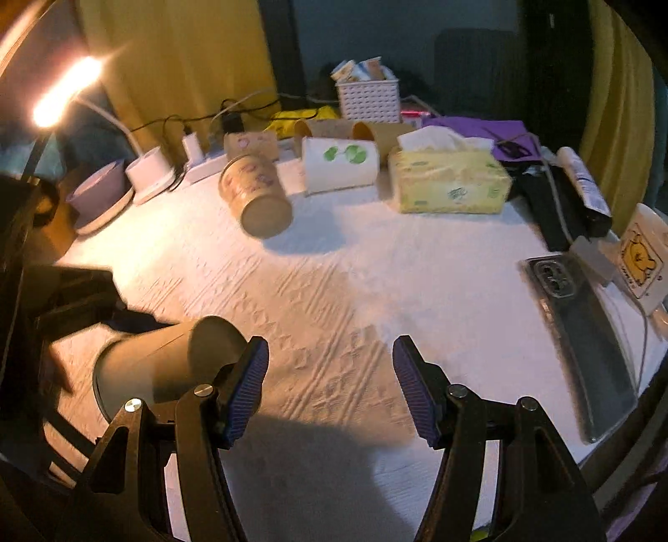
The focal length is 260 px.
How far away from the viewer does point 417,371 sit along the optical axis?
86 millimetres

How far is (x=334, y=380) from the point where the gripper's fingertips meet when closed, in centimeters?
3.8

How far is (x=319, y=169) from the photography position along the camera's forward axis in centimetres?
25.8

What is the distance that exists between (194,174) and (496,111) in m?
0.85

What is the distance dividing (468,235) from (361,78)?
1.069 ft

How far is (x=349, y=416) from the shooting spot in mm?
137

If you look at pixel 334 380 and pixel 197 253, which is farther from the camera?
pixel 197 253

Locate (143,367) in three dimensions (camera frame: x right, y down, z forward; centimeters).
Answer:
(-8.2, 4.1, 8.4)

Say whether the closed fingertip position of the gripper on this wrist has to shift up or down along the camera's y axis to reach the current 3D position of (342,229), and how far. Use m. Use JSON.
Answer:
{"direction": "up", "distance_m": 0.079}

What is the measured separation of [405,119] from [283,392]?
41.8 cm

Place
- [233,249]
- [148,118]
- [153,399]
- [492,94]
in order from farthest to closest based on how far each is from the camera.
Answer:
[492,94]
[148,118]
[233,249]
[153,399]

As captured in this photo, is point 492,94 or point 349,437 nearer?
point 349,437

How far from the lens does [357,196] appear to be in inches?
10.84

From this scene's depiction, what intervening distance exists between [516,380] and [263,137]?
439 mm

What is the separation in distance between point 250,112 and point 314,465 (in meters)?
0.52

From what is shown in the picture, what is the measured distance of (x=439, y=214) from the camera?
0.786 feet

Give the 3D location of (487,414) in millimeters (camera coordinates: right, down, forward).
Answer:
(52, 47, 64)

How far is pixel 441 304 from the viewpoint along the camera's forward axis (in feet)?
0.58

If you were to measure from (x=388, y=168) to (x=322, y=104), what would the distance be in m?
0.25

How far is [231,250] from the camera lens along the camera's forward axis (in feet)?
0.81

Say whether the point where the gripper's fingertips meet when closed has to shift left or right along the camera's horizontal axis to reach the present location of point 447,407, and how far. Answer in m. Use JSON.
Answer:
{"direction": "right", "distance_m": 0.037}

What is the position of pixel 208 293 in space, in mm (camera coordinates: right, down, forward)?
(-111, 18, 213)

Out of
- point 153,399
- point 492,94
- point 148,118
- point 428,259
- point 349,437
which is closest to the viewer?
point 153,399

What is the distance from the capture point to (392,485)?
10.7cm

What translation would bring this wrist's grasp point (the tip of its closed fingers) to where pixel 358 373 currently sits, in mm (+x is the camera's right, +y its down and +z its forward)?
(15, 26, 23)

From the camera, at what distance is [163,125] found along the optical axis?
362mm

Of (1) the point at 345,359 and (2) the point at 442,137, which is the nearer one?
(1) the point at 345,359
